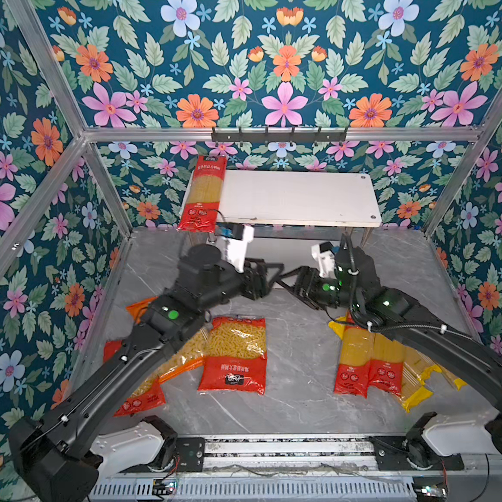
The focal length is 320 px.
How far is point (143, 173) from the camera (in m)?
1.075
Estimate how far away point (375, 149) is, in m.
1.013
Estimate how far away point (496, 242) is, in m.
0.925
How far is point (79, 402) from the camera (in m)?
0.417
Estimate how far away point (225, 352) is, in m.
0.879
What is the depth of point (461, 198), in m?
1.080
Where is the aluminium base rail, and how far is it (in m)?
(252, 453), 0.770 m
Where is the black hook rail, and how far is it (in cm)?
(240, 137), 93.8 cm
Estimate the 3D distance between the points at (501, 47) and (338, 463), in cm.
109.0
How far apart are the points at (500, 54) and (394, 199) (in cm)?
48.6
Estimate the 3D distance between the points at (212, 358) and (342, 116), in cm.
78.9
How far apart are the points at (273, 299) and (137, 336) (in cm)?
58.0
